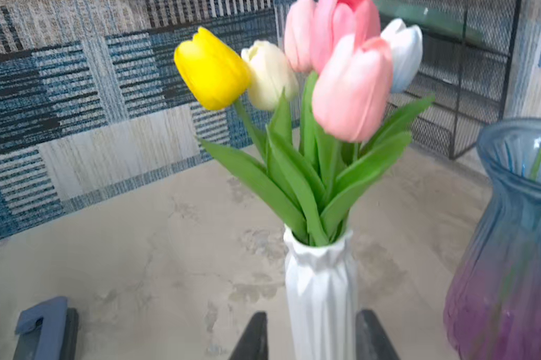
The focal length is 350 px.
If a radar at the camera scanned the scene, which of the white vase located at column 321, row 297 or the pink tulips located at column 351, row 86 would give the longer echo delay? the white vase
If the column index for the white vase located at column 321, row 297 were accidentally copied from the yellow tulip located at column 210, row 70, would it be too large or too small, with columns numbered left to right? too small
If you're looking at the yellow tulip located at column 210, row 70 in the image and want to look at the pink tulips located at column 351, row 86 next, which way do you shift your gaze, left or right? right
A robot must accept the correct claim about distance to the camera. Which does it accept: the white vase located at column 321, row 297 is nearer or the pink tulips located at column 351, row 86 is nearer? the pink tulips is nearer
